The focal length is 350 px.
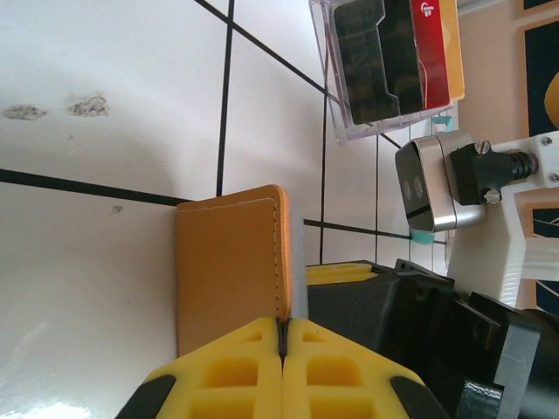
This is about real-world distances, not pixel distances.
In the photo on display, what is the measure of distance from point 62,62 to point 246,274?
0.318 ft

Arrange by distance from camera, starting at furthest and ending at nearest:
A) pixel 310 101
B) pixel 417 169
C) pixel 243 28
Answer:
1. pixel 310 101
2. pixel 243 28
3. pixel 417 169

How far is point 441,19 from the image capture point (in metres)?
0.276

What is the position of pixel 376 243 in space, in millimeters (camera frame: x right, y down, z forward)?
(92, 30, 325)

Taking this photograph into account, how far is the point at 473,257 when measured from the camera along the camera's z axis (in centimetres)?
14.3

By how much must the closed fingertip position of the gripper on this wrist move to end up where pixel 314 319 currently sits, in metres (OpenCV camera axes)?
(0.013, 0.007, 0.038)

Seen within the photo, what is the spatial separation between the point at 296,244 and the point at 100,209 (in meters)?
0.076

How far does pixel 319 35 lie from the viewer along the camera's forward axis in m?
0.253

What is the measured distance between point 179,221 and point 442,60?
0.251 metres

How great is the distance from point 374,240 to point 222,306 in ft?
0.761

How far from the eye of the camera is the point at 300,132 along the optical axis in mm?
232

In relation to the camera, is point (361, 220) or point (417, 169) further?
point (361, 220)

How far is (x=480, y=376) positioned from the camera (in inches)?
4.24

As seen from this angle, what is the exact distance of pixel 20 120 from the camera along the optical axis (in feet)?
0.355

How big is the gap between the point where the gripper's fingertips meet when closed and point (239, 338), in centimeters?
1.8

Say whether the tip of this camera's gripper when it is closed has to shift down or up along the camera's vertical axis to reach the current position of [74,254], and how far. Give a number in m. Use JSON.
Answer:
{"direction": "up", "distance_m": 0.019}

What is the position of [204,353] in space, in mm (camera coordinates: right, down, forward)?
(-15, 30, 72)

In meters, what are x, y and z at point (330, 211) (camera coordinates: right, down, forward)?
(0.040, 0.000, 0.260)

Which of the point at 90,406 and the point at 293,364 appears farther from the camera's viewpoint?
the point at 90,406

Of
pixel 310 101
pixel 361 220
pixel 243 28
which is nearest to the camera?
pixel 243 28

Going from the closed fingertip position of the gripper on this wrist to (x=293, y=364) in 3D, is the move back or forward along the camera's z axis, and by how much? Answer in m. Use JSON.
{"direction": "back", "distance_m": 0.026}

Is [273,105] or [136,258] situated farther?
[273,105]

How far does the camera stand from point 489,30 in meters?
0.706

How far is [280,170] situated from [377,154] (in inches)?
6.24

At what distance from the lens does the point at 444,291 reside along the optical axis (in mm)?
129

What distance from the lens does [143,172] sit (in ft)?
0.464
